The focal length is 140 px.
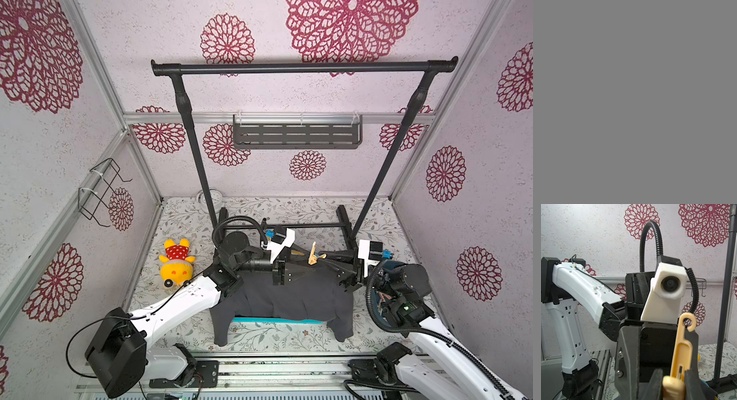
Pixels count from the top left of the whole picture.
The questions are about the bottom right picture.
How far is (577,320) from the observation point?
1.533ft

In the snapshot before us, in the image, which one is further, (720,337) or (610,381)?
(610,381)

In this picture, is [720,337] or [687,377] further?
[720,337]

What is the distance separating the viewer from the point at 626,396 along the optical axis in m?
0.127

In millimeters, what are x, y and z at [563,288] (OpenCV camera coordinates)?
(-173, -31, 393)

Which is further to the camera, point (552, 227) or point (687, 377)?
point (552, 227)

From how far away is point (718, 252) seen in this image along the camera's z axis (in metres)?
0.744

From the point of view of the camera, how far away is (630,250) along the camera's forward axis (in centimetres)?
72.4

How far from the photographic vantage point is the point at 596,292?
32.8 centimetres

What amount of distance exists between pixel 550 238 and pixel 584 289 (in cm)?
49.1

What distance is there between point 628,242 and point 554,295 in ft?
1.370

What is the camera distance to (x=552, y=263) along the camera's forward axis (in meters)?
0.393

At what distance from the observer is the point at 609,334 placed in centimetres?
30.4

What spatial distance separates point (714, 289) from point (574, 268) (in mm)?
737

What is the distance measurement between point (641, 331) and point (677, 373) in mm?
87

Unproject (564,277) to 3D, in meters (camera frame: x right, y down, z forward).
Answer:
(-0.166, -0.053, 0.380)

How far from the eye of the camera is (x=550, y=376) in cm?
69.2
